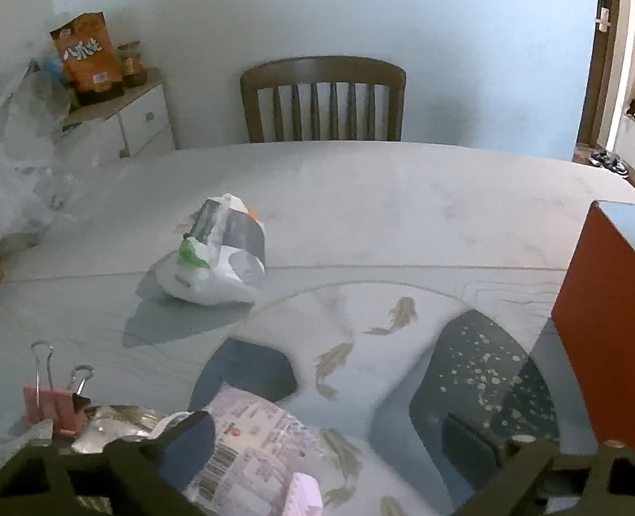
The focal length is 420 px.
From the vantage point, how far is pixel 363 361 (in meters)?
0.284

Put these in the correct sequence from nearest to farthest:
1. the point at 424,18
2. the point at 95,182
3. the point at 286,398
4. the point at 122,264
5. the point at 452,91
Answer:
the point at 286,398
the point at 122,264
the point at 95,182
the point at 424,18
the point at 452,91

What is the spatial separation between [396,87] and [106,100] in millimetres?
784

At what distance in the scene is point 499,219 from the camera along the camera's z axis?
428 mm

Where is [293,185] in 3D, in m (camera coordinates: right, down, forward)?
(-0.028, -0.087, 0.500)

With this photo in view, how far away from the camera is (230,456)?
0.176 m

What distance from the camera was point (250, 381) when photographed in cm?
27.5

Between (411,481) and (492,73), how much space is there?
3.952 feet

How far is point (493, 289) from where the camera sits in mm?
337

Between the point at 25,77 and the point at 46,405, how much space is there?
0.527m

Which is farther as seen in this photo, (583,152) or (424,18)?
(583,152)

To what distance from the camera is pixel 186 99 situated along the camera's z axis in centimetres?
119.7

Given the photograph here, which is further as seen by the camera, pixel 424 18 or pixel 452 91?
pixel 452 91

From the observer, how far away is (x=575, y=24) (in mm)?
945

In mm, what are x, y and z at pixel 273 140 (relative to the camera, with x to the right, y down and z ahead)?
(-131, -358, 1238)

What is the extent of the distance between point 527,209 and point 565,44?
0.955m

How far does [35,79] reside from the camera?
0.508 meters

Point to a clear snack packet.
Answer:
(255, 441)
